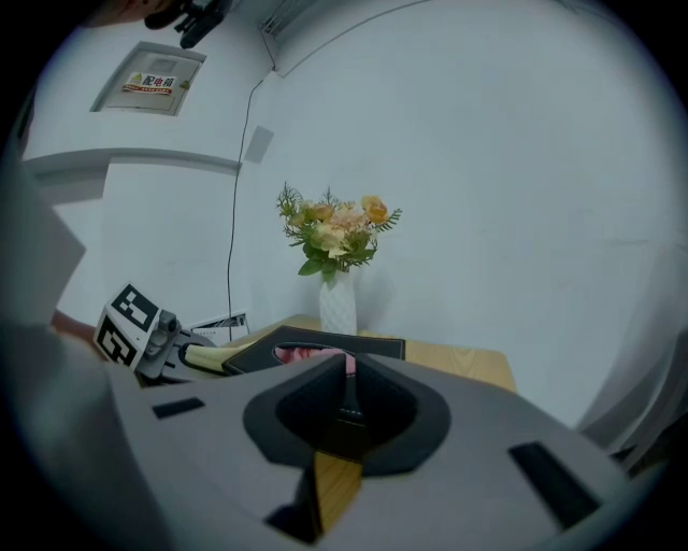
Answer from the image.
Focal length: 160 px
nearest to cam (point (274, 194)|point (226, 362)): point (226, 362)
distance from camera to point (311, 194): 22 inches
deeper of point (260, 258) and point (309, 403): point (260, 258)
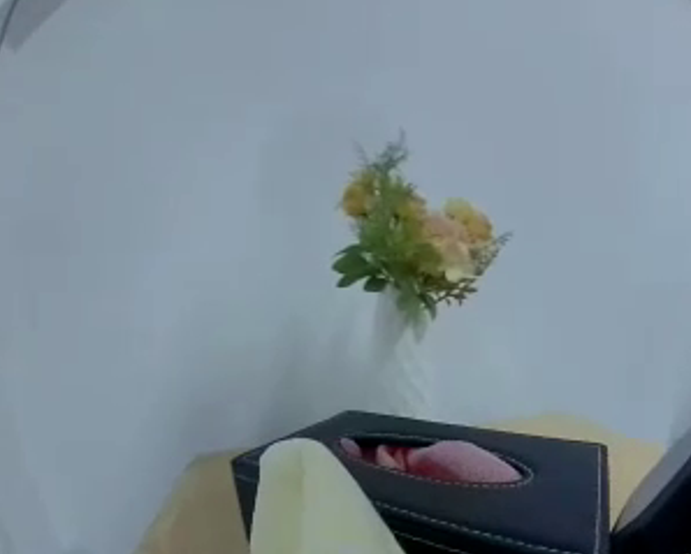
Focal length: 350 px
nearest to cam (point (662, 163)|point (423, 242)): point (423, 242)
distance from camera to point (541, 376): 23 inches
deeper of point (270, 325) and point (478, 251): point (270, 325)
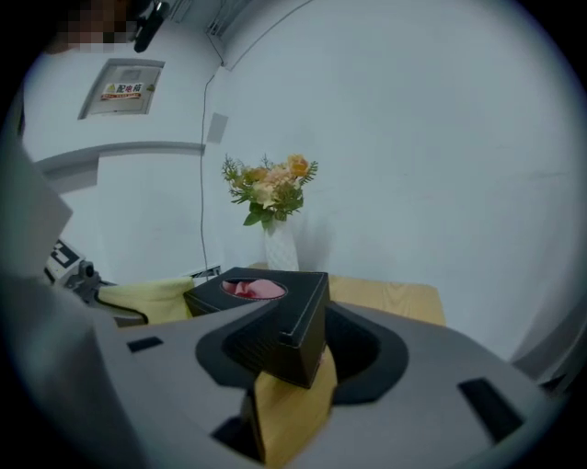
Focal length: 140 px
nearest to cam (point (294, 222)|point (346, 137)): point (346, 137)
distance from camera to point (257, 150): 23 inches
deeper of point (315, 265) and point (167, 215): point (167, 215)
